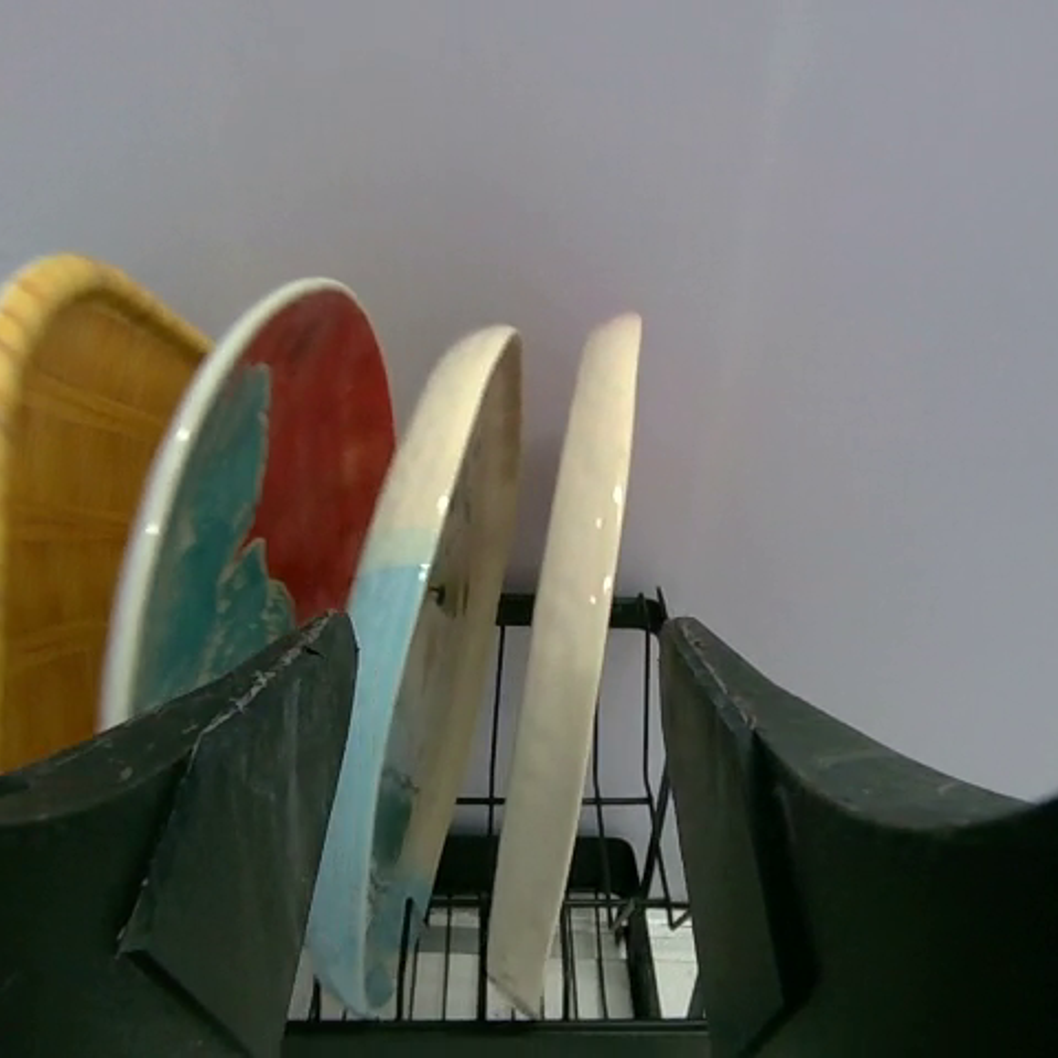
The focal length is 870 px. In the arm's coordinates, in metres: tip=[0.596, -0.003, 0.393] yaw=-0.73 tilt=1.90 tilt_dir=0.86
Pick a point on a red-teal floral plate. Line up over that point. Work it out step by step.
Red-teal floral plate: pixel (276, 463)
Spot straight below the gripper: (490, 930)
Offset right in the picture ≈ -0.075 m
Offset up in the picture ≈ 0.123 m
Picture right, in the arm's axes = (cos(yaw), sin(yaw)) = (cos(-0.73), sin(-0.73)) = (0.745, -0.667)
Picture up, in the arm's axes = (-sin(yaw), cos(yaw)) = (0.667, 0.745)
Move = offset right × picture right + offset up × picture up = -0.075 × (0.745, -0.667) + 0.123 × (0.667, 0.745) = (0.026, 0.142) m
New position = tip + move = (0.596, -0.003) + (0.026, 0.142) = (0.622, 0.139) m
Distance to move = √(0.026² + 0.142²) = 0.144 m
Lined up before the move (within 0.02 m)? 0.144 ≥ 0.02, so no
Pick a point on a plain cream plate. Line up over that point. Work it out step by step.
Plain cream plate: pixel (585, 552)
Spot straight below the gripper: (490, 930)
Offset right in the picture ≈ 0.016 m
Offset up in the picture ≈ 0.035 m
Picture right, in the arm's axes = (cos(yaw), sin(yaw)) = (cos(-0.73), sin(-0.73)) = (0.745, -0.667)
Picture up, in the arm's axes = (-sin(yaw), cos(yaw)) = (0.667, 0.745)
Move = offset right × picture right + offset up × picture up = 0.016 × (0.745, -0.667) + 0.035 × (0.667, 0.745) = (0.035, 0.015) m
New position = tip + move = (0.596, -0.003) + (0.035, 0.015) = (0.631, 0.012) m
Distance to move = √(0.035² + 0.015²) = 0.038 m
Lined up before the move (within 0.02 m)? 0.038 ≥ 0.02, so no
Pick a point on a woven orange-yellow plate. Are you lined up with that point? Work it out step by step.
Woven orange-yellow plate: pixel (54, 510)
Spot straight below the gripper: (490, 930)
Offset right in the picture ≈ -0.121 m
Offset up in the picture ≈ 0.075 m
Picture right, in the arm's axes = (cos(yaw), sin(yaw)) = (cos(-0.73), sin(-0.73)) = (0.745, -0.667)
Picture up, in the arm's axes = (-sin(yaw), cos(yaw)) = (0.667, 0.745)
Move = offset right × picture right + offset up × picture up = -0.121 × (0.745, -0.667) + 0.075 × (0.667, 0.745) = (-0.040, 0.137) m
New position = tip + move = (0.596, -0.003) + (-0.040, 0.137) = (0.556, 0.134) m
Distance to move = √((-0.040)² + 0.137²) = 0.143 m
Lined up (within 0.02 m)? 0.143 ≥ 0.02, so no
